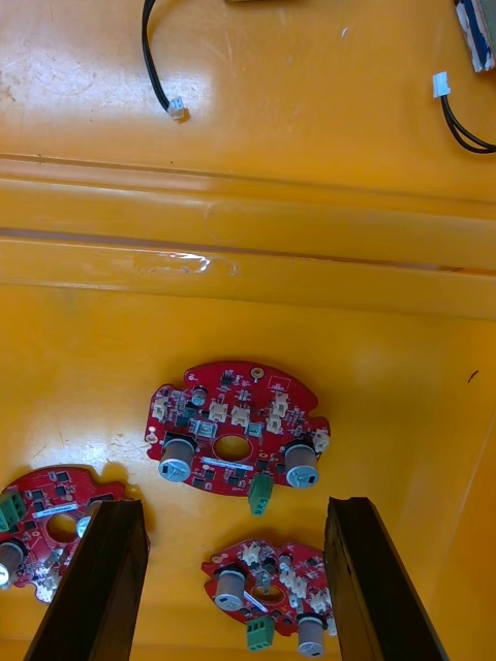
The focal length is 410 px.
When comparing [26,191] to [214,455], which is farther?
[214,455]

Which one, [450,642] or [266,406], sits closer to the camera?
[266,406]

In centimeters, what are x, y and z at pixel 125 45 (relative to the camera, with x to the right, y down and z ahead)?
(-4.5, -10.9, 15.9)

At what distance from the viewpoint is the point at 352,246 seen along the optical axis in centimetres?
12.1

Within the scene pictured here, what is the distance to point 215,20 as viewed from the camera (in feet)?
0.512

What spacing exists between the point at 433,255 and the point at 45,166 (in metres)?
0.157

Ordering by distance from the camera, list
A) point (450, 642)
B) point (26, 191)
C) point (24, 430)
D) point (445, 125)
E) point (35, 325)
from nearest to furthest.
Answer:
point (26, 191) → point (445, 125) → point (35, 325) → point (24, 430) → point (450, 642)

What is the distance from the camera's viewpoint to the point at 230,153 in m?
0.172

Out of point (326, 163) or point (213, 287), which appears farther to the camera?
point (326, 163)

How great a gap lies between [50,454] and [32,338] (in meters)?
0.070

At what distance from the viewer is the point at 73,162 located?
0.173 metres

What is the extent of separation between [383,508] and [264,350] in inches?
4.92

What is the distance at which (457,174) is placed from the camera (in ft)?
0.572

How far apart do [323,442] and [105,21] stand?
0.205m

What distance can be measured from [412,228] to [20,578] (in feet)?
0.940

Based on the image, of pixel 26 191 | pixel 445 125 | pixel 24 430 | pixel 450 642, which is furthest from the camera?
pixel 450 642

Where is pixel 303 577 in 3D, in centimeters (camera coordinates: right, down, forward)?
(3.8, 15.1, 23.6)

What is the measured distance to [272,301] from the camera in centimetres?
12.8

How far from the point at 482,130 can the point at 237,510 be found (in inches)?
8.94

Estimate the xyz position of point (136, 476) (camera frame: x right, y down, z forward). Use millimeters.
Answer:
(-57, 88, 227)

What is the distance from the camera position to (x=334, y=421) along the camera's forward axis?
21.6cm

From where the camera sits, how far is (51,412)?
21.4cm

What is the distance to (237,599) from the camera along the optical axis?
0.228 metres
